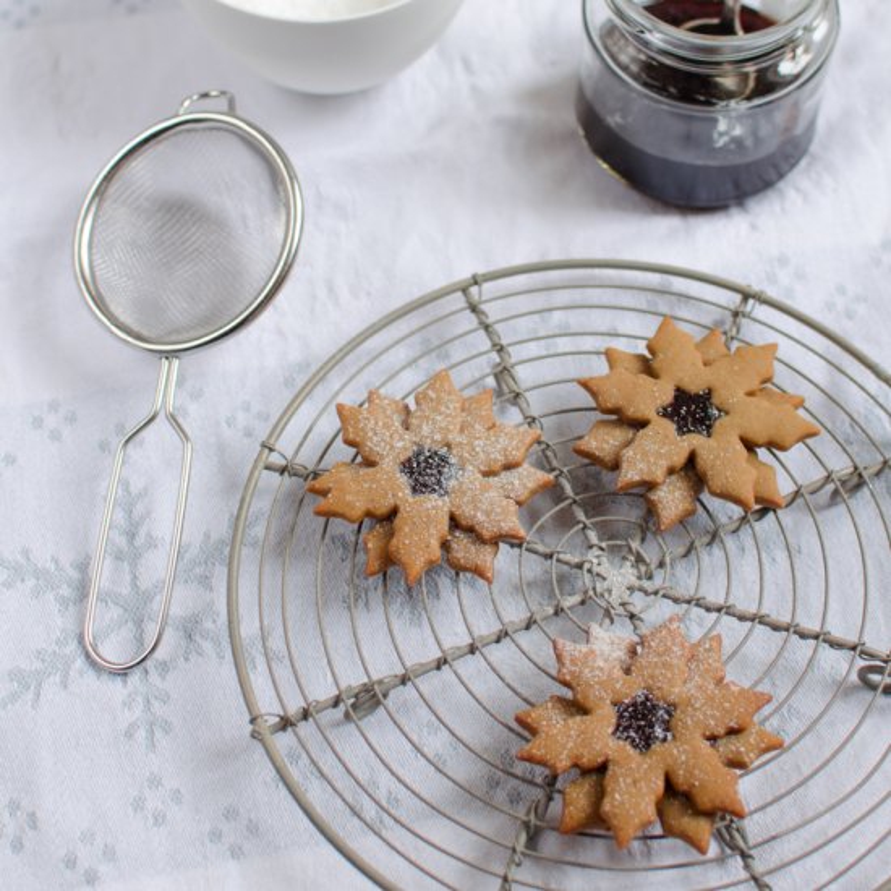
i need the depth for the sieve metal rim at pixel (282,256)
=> 23.3 inches.
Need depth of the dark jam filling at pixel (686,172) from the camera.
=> 23.2 inches.
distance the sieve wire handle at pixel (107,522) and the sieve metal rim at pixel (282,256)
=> 4.0 inches.
